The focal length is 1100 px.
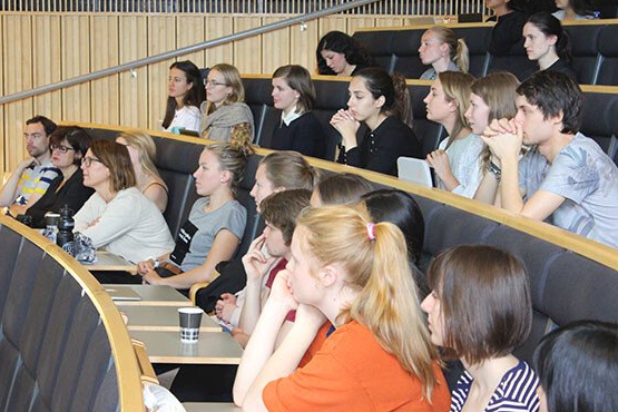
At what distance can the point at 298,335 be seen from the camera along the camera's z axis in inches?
91.7

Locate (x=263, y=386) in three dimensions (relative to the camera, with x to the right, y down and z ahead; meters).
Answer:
(-0.09, 0.37, 2.24)

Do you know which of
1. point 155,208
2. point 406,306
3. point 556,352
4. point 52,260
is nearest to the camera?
point 556,352

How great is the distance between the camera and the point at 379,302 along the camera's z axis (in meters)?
2.11

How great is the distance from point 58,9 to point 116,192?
3604mm

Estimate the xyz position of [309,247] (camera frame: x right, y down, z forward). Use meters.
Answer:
(0.00, 0.08, 2.23)

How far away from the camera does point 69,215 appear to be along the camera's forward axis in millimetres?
4524

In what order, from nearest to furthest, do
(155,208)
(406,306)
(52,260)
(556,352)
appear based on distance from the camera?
1. (556,352)
2. (406,306)
3. (52,260)
4. (155,208)

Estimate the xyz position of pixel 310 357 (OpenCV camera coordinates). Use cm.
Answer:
(0, 34, 250)

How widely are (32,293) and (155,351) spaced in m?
0.41

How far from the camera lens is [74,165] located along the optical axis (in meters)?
6.08

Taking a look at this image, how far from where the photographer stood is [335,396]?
2.03m

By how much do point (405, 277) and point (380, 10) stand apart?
6.43 metres

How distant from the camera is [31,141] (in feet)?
21.9

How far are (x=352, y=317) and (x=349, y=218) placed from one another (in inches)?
8.3

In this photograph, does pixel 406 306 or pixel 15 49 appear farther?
pixel 15 49

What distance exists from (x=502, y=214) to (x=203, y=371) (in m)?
1.13

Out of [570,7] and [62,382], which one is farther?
[570,7]

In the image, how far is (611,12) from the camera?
6.47m

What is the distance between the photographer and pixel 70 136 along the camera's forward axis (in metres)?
6.05

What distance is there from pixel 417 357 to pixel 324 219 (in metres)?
0.35

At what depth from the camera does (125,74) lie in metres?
8.33

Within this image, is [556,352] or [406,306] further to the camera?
[406,306]
